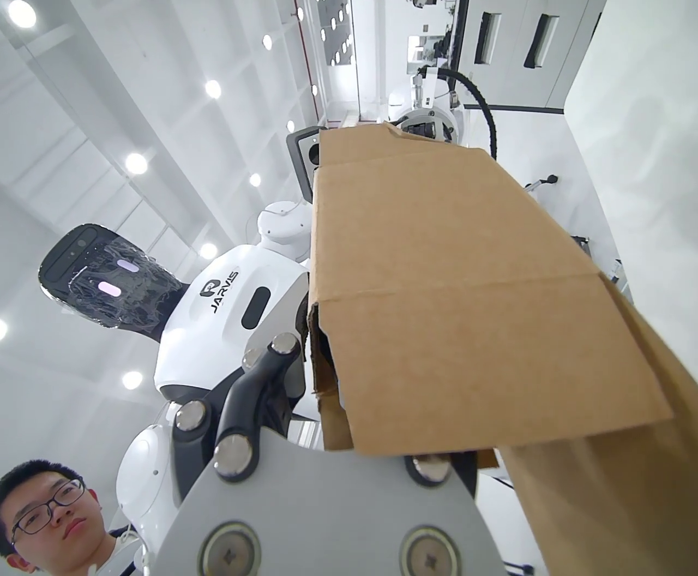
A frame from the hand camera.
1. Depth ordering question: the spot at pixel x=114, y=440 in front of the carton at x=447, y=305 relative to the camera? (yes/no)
No.
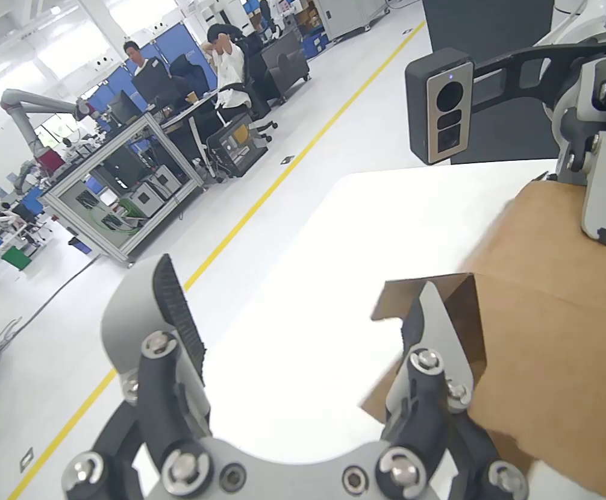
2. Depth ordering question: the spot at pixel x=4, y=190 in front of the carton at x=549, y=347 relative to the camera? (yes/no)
No.
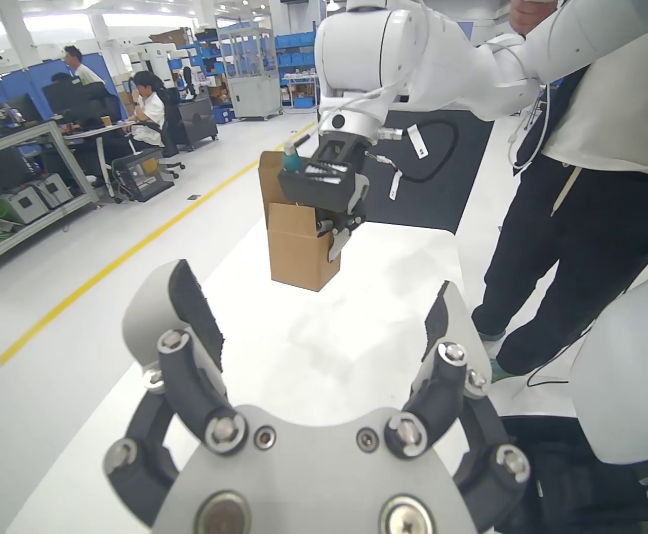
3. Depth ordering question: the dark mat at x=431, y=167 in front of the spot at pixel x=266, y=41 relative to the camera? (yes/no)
Yes.
